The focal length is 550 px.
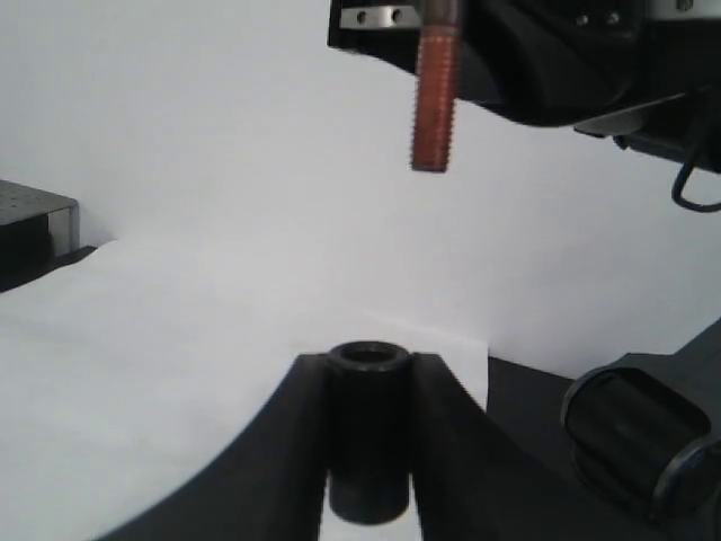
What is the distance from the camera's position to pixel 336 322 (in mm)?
741

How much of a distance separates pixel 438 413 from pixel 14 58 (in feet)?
2.989

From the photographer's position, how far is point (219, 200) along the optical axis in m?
0.781

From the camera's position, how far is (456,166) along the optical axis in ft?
2.255

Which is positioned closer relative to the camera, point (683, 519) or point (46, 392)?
point (683, 519)

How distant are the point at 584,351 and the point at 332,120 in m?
0.435

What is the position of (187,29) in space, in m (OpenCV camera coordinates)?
(-0.223, -0.277, 0.718)

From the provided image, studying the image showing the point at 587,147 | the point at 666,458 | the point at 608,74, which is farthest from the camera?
the point at 587,147

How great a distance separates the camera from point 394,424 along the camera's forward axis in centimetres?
10.5

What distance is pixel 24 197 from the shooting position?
0.817 metres

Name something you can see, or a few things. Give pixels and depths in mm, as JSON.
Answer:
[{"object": "upright black cylindrical sleeve", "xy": [365, 450], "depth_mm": 105}]

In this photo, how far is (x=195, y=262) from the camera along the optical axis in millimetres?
815

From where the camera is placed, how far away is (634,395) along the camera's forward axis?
1.282ft

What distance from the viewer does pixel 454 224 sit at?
27.91 inches

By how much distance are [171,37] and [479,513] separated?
772mm

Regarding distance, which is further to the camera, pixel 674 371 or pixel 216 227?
pixel 216 227

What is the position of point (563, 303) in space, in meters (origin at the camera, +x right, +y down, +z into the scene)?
(0.255, 0.072, 0.704)

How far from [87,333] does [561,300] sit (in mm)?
562
